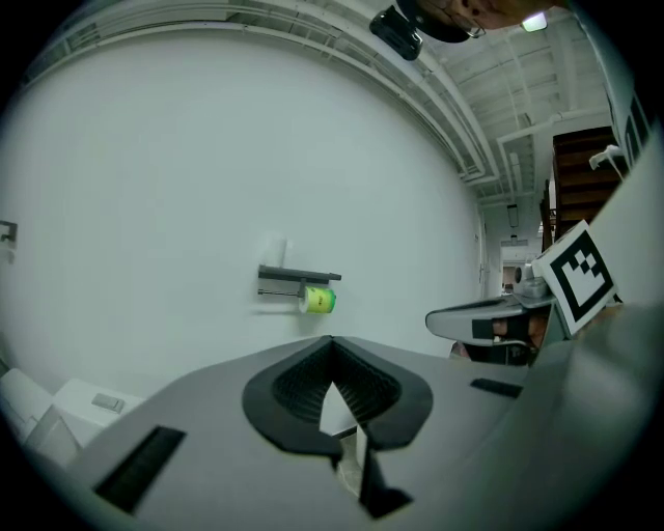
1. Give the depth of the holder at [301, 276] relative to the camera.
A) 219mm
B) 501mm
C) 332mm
B
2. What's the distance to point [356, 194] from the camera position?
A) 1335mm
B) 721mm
B
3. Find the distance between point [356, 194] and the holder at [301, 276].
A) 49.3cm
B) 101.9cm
A
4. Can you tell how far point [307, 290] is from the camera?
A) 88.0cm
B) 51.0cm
B
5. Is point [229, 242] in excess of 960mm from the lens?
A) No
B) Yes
A
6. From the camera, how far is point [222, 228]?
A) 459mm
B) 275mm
A
